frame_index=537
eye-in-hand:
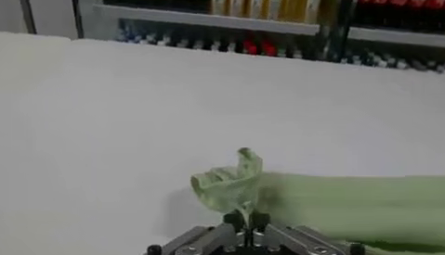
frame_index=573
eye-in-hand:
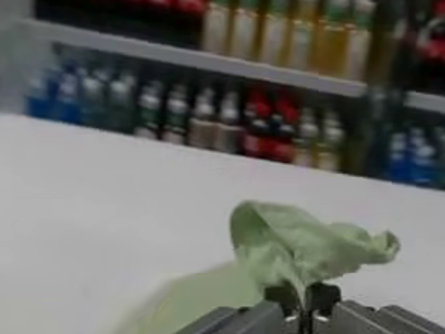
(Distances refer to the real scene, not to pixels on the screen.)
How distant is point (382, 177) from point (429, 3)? 470 mm
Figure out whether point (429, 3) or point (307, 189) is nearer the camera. point (307, 189)
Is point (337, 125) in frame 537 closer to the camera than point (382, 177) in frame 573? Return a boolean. true
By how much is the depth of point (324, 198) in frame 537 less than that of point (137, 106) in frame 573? 1101 mm
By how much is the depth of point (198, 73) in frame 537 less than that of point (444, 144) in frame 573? 890 mm
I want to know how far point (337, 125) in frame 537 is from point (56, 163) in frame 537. 332 mm
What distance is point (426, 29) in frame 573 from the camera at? 1151 mm
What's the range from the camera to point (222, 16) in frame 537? 1226 mm
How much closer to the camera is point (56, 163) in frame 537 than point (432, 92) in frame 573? 983 mm
